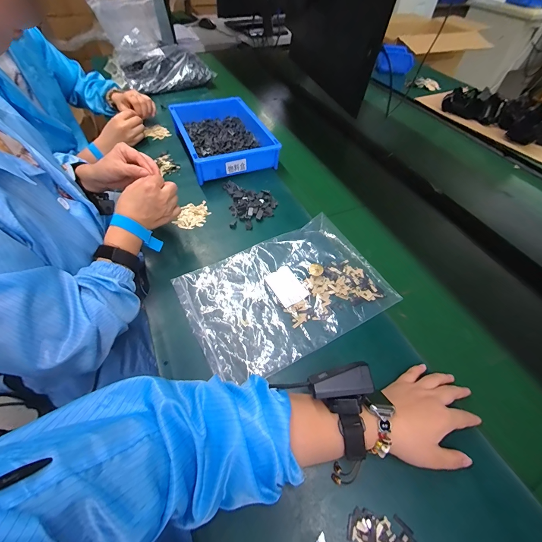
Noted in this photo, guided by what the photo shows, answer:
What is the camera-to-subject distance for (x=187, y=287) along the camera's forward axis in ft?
1.556

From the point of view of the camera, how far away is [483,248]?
1.923 ft

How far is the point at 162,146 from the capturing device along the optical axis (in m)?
0.780

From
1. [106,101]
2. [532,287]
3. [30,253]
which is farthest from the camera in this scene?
[106,101]

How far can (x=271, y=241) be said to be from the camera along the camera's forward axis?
0.537 m

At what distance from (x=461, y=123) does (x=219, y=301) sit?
1020mm

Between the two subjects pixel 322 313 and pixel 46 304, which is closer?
pixel 46 304

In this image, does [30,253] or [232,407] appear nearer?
[232,407]

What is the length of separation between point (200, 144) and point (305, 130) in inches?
18.46

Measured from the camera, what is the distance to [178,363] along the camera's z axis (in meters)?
0.409

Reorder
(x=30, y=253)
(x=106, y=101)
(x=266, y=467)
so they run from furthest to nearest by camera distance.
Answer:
(x=106, y=101) > (x=30, y=253) > (x=266, y=467)

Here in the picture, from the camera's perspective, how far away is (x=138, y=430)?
23.9 cm

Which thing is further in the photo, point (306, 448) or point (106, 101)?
point (106, 101)

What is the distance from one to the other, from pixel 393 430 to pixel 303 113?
104.5 centimetres

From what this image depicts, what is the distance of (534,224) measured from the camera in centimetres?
66.9

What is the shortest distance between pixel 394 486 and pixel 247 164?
2.130ft

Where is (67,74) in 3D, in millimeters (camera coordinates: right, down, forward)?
(-617, -596, 833)

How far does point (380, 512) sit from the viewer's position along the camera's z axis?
0.305 m

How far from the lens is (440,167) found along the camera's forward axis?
809 millimetres

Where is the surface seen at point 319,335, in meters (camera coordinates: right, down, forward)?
(0.075, 0.099, 0.426)

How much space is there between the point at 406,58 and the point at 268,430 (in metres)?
1.501

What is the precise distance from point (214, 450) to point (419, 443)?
22.1cm

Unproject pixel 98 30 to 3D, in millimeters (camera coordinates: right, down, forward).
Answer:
(-1113, -1549, 1768)
